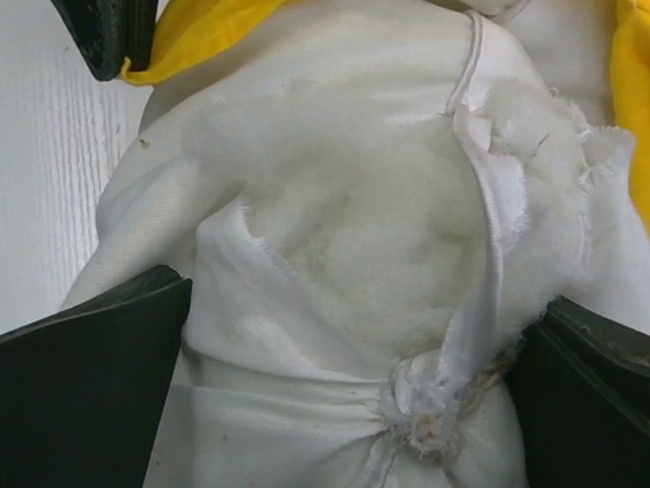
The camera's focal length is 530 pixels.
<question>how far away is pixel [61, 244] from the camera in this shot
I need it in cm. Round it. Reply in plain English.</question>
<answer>Pixel [61, 244] lies at roughly 38 centimeters from the camera.</answer>
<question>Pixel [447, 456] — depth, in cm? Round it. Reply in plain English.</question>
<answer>Pixel [447, 456] has a depth from the camera of 11 centimeters.</answer>
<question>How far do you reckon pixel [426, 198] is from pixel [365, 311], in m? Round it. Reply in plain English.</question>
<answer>Pixel [426, 198] and pixel [365, 311] sit about 0.03 meters from each other.</answer>
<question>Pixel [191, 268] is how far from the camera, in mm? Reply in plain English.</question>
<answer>From where the picture was taken, pixel [191, 268] is about 141 millimeters away.</answer>
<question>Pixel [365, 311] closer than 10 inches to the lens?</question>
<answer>yes</answer>
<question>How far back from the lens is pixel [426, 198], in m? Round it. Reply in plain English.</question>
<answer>In this image, the depth of pixel [426, 198] is roughly 0.12 meters.</answer>
